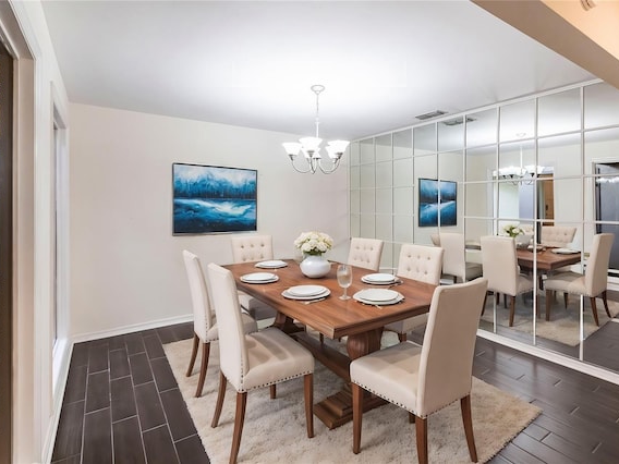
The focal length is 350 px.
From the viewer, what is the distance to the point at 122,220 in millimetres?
3748

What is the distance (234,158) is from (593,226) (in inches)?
147

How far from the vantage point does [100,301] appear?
3.65 metres

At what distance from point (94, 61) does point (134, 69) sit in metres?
0.26

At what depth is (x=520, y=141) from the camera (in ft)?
10.3

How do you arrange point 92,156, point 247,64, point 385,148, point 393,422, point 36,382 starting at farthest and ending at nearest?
point 385,148, point 92,156, point 247,64, point 393,422, point 36,382

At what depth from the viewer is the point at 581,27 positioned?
1261 mm

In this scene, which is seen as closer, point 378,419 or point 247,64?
point 378,419

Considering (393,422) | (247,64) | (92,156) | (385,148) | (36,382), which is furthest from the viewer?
(385,148)

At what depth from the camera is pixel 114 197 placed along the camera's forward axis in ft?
12.1

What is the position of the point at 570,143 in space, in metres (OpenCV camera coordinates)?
(2.20, -0.75, 2.84)

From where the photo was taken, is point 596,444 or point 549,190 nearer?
point 596,444

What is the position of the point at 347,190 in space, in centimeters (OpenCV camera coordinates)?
(60, -66, 544)

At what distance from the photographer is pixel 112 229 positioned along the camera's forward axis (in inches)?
146

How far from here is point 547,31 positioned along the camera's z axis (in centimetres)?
125

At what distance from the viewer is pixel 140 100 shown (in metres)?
3.39

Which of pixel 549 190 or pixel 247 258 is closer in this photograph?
pixel 549 190

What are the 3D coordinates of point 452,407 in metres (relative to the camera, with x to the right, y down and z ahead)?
(0.96, 1.17, 2.27)

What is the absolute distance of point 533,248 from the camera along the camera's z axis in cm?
311

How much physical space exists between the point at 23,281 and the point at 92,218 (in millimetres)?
2193

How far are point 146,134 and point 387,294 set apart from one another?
10.5 ft

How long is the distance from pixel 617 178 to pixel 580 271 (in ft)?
2.56

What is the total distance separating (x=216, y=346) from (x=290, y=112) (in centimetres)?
253
